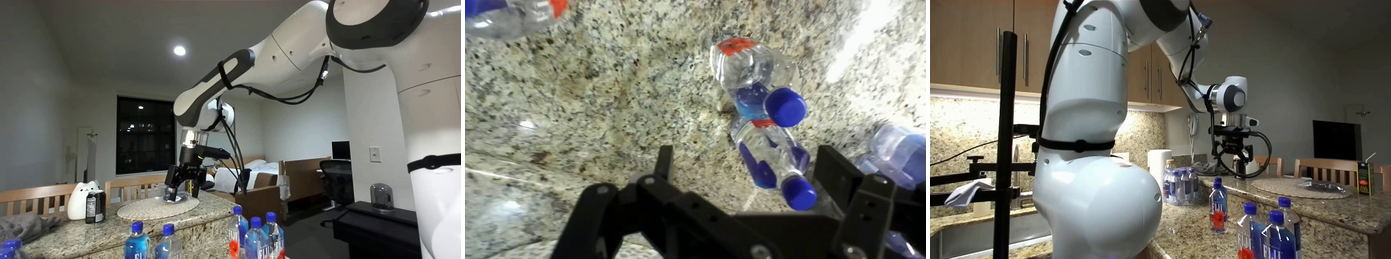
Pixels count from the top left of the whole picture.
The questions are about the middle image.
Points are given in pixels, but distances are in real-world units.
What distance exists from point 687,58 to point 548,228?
27.9 centimetres

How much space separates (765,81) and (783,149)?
90 millimetres

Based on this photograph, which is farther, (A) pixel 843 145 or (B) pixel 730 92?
(A) pixel 843 145

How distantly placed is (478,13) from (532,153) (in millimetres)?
203

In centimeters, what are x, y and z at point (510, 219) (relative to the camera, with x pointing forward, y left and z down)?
(30.7, 21.6, 10.4)

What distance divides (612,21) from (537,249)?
0.986ft

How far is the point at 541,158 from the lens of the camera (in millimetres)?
336

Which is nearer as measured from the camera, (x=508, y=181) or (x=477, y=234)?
(x=508, y=181)

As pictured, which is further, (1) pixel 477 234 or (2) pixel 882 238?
(1) pixel 477 234

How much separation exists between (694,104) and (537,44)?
0.715 feet

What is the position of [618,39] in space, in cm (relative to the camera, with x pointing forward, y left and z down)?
(34.1, 10.2, -11.8)

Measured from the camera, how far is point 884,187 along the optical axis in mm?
110

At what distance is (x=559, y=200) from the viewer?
12.02 inches

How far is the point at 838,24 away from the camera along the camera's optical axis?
1.221ft

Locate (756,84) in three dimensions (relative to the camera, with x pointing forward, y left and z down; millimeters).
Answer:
(273, -61, -48)

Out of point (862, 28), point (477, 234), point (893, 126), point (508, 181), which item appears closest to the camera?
point (508, 181)

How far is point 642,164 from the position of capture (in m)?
0.416

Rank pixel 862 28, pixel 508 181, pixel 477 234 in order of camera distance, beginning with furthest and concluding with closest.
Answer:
pixel 862 28, pixel 477 234, pixel 508 181

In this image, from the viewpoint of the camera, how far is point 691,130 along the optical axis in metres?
0.422

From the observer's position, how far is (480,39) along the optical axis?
0.319m

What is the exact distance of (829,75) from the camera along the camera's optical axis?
0.408 meters

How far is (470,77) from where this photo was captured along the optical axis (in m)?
0.338

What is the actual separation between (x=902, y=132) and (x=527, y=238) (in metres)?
0.585
